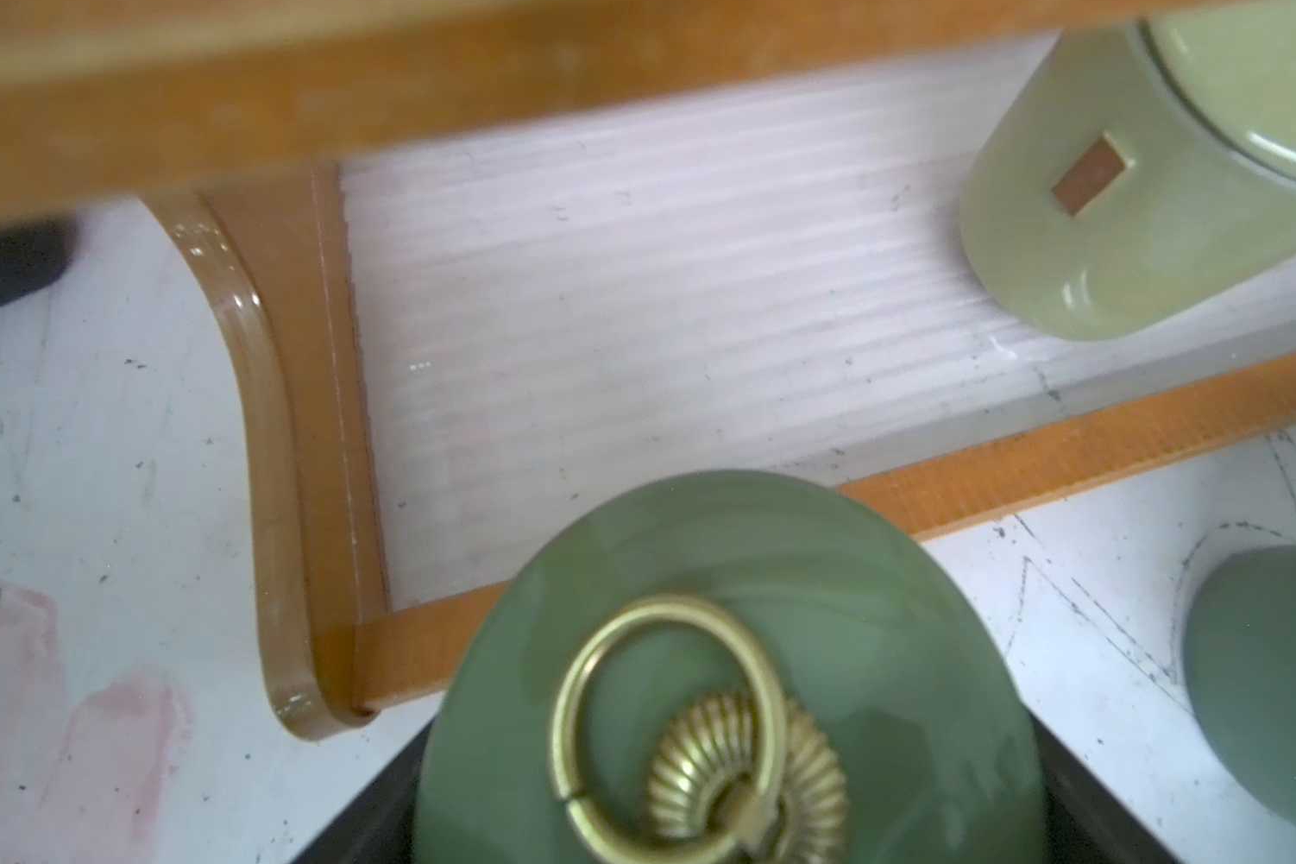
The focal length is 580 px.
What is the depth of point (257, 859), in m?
0.151
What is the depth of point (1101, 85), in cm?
13.0
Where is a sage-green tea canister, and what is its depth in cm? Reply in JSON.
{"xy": [1201, 136], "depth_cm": 11.6}
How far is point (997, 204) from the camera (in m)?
0.171
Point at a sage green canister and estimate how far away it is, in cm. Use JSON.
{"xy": [730, 626], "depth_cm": 6.3}
